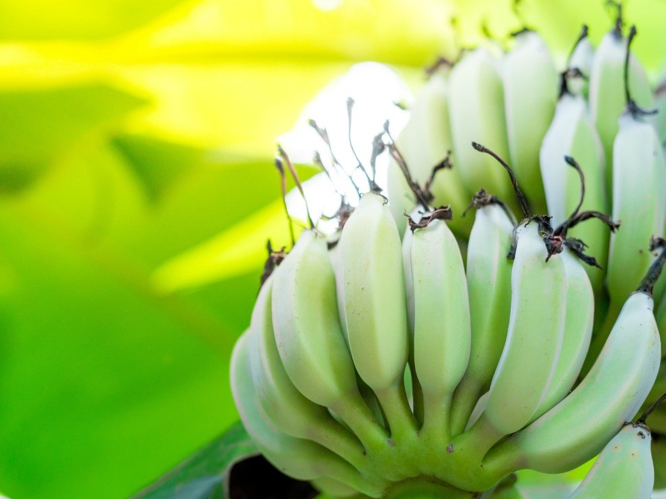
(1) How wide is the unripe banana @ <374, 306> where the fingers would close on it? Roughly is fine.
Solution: 4 centimetres wide.
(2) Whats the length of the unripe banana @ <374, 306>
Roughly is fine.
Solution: around 13 centimetres
